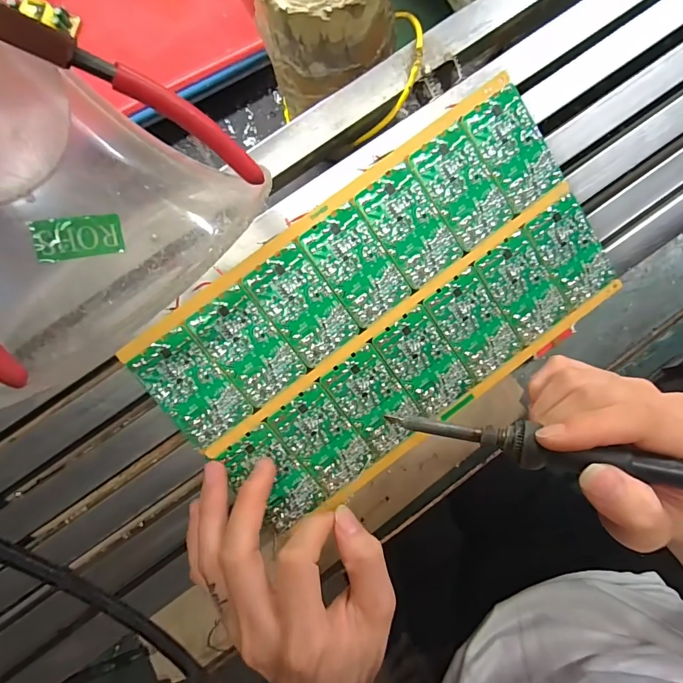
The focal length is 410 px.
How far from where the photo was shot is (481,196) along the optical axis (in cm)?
23.5

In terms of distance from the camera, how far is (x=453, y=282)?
24.1 cm

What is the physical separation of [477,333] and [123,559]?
30.4 centimetres

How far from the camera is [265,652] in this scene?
199 millimetres

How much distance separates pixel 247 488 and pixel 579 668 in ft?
0.993

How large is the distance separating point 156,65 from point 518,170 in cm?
37.8

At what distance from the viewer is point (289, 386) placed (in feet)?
0.785

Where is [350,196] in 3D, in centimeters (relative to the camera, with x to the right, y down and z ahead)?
(0.6, -7.9, 22.8)

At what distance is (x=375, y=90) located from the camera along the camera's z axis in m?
0.290

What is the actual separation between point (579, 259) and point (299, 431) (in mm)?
200

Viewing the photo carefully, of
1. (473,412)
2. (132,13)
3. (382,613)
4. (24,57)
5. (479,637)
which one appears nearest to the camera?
(24,57)

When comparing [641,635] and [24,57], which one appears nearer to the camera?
[24,57]

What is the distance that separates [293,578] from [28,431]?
0.831 feet

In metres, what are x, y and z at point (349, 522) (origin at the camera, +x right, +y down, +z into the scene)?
(0.005, 0.103, 0.232)

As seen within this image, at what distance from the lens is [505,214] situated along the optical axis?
0.780 ft

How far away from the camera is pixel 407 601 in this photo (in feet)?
1.547

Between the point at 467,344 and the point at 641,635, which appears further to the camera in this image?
the point at 641,635

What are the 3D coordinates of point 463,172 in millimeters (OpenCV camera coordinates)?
(71, -96, 232)

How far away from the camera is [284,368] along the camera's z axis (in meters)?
0.238

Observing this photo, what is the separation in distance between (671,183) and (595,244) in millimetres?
153

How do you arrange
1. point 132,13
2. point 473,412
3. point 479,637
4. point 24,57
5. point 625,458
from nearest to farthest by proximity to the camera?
point 24,57 < point 625,458 < point 473,412 < point 479,637 < point 132,13

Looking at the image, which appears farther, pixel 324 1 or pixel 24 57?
pixel 324 1

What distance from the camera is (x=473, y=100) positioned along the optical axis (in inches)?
8.99
